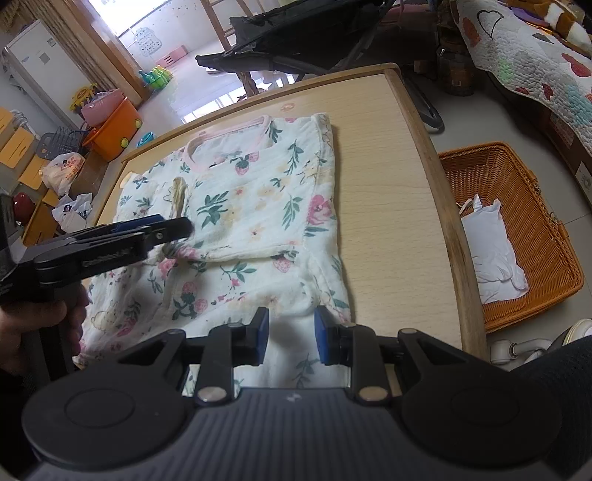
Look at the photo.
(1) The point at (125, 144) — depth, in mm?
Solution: Around 1857 mm.
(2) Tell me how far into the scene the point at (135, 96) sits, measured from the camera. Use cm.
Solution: Around 234.0 cm.
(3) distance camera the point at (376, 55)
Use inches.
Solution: Around 39.9 in.
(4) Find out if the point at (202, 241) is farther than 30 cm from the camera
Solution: No.
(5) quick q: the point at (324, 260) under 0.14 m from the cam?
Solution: No.
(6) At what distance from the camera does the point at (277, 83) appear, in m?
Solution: Around 1.342 m.
